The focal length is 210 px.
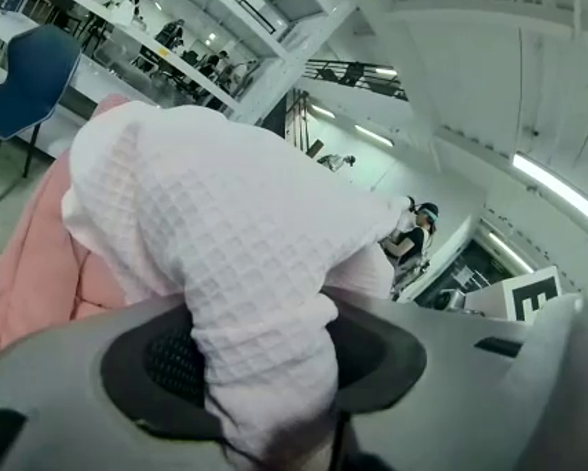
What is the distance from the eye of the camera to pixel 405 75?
1843 millimetres

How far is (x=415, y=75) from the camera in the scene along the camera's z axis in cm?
186.4

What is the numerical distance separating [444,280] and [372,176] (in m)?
3.30

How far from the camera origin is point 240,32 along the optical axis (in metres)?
0.90

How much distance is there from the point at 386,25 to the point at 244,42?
1.49 meters

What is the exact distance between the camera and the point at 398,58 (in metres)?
1.66

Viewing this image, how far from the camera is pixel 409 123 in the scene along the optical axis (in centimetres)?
329.0

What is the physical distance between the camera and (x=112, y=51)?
0.81 m

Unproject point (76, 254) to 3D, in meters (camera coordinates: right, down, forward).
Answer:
(-0.455, 0.069, 0.311)

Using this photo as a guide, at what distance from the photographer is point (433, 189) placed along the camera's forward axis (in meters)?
3.69

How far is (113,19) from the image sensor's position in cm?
39.9

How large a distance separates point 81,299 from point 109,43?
6.293 ft

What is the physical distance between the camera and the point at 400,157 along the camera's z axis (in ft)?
13.62

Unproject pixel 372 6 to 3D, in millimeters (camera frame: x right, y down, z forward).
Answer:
(847, -2029, 1167)

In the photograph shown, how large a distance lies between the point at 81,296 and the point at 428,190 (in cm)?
471.4

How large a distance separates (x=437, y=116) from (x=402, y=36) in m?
1.39

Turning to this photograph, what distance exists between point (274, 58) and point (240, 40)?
34.5 cm

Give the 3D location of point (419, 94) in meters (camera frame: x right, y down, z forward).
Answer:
(1.679, -1.681, 2.098)
